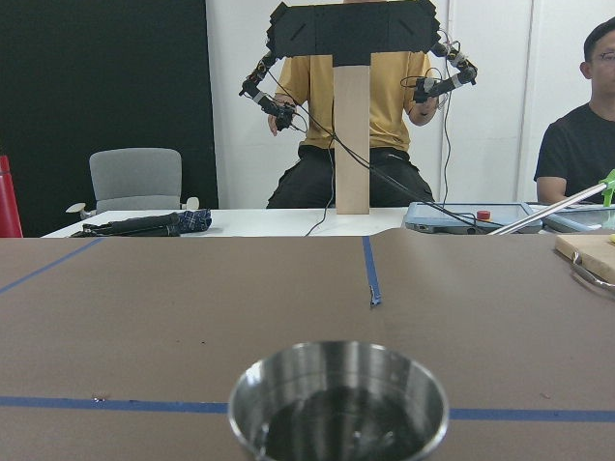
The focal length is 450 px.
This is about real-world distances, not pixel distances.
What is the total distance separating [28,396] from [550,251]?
559mm

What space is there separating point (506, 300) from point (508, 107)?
2270 mm

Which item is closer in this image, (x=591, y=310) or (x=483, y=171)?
(x=591, y=310)

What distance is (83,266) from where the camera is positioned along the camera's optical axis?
561 mm

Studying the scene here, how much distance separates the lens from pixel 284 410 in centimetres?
11.9

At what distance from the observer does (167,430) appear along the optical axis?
0.863ft

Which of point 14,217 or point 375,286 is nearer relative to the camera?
point 375,286

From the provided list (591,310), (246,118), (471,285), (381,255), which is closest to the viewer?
(591,310)

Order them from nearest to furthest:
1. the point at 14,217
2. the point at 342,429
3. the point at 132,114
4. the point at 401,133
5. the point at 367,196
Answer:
the point at 342,429
the point at 14,217
the point at 367,196
the point at 401,133
the point at 132,114

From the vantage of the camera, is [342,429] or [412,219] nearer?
[342,429]

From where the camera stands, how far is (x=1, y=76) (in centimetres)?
226.7

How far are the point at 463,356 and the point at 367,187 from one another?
930 mm

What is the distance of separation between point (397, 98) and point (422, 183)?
1.195 ft

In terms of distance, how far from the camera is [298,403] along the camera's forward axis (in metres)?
0.121

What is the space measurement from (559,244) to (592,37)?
1.408m

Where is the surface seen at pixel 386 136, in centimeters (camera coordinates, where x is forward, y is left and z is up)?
(164.2, -28.7, 34.2)

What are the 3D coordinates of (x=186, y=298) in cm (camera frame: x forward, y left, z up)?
(45.3, 12.2, -6.8)

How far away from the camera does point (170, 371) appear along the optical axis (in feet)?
1.063

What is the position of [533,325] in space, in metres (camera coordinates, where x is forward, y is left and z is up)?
(0.375, -0.189, -0.079)

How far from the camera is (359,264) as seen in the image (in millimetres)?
538

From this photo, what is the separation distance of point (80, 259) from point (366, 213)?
0.813 metres

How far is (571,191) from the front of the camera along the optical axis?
1.637 meters

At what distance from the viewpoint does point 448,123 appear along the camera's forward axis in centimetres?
243.4
